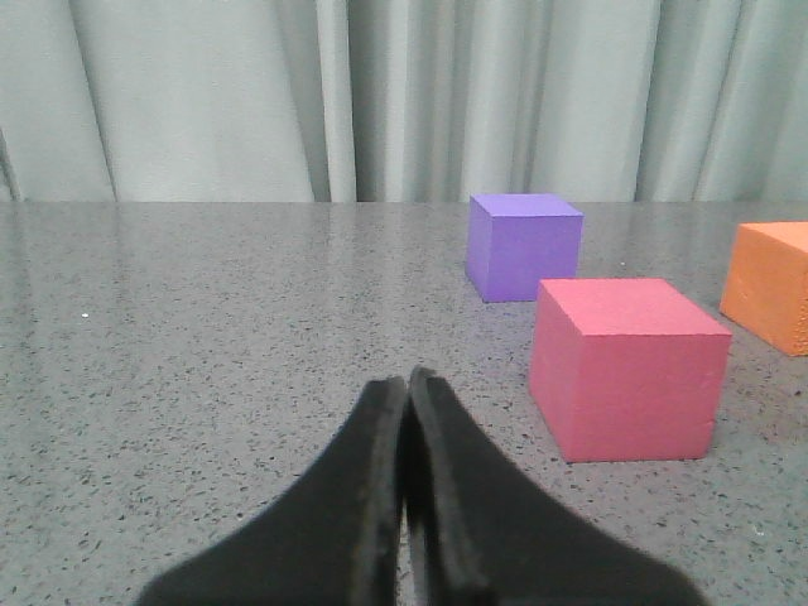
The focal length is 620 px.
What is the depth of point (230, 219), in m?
0.580
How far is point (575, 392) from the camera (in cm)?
24.8
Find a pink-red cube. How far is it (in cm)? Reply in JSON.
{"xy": [628, 366], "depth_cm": 24.3}
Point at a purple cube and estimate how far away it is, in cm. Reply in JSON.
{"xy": [523, 244], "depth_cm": 40.0}
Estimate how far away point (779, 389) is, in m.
0.317
